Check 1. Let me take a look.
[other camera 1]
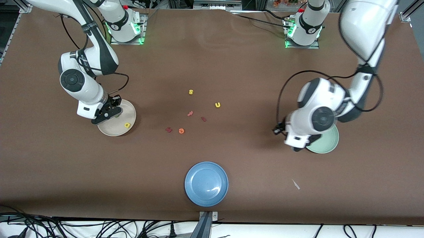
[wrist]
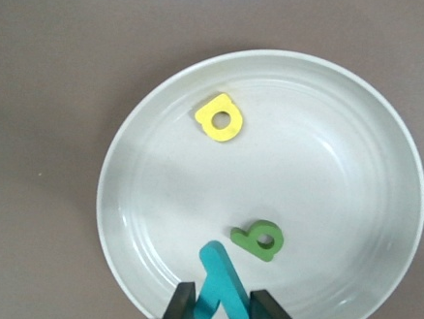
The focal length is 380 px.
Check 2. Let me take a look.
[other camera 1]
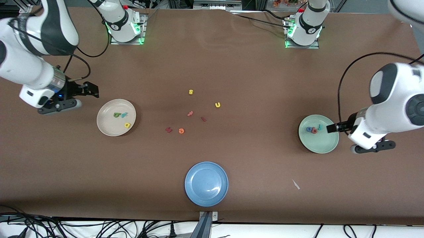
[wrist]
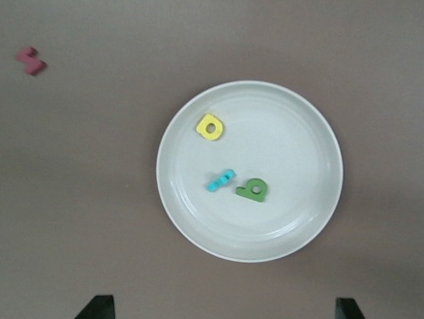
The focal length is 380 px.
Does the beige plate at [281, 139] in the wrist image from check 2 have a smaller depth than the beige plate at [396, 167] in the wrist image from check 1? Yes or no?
No.

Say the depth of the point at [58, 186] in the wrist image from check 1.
Approximately 25.5 cm.

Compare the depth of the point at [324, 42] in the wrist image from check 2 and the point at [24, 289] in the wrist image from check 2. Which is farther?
The point at [24, 289] in the wrist image from check 2.

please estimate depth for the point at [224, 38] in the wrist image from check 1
Approximately 22.4 cm.

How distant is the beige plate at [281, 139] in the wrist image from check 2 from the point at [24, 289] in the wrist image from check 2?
Approximately 38.2 cm.

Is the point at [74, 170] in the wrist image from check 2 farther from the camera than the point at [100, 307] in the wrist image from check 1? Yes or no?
Yes.

